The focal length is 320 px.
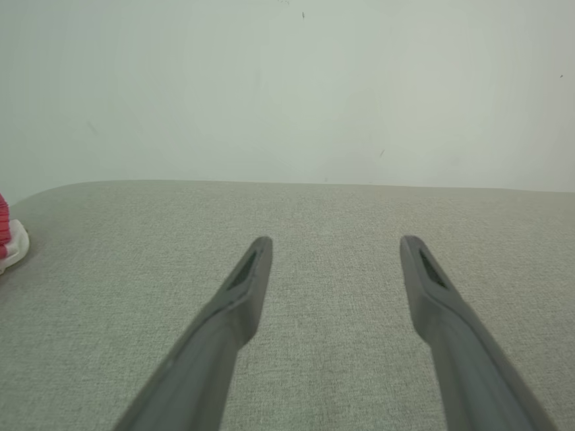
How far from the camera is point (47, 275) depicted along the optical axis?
11.10 inches

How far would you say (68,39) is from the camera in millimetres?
588

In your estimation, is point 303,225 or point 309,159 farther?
point 309,159

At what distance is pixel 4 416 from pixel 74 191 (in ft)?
1.048

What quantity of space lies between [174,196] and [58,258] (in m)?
0.143

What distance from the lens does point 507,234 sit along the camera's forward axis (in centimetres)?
33.1

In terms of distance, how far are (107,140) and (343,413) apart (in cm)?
66.8

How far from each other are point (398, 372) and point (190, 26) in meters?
0.615

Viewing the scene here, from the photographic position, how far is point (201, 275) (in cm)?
27.5

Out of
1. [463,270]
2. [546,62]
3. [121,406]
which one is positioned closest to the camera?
[121,406]

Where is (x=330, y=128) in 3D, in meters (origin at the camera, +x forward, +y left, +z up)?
(0.634, -0.083, 0.173)

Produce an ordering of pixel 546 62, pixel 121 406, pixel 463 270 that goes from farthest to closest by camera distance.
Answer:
pixel 546 62 > pixel 463 270 > pixel 121 406

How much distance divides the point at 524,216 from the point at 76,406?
0.472 meters

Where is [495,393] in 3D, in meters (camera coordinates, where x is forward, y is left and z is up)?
(0.057, -0.040, -0.035)

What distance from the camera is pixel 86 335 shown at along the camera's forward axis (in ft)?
0.748

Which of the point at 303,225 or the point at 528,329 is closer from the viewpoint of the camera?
the point at 528,329

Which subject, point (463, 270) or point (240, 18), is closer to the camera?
point (463, 270)

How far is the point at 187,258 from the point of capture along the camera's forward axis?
295 millimetres

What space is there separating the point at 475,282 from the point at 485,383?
9.32 inches

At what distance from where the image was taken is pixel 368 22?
54.9 cm

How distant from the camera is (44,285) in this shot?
10.71 inches

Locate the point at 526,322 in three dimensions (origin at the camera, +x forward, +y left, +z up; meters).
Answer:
(0.223, -0.183, -0.083)

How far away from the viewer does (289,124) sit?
2.083ft
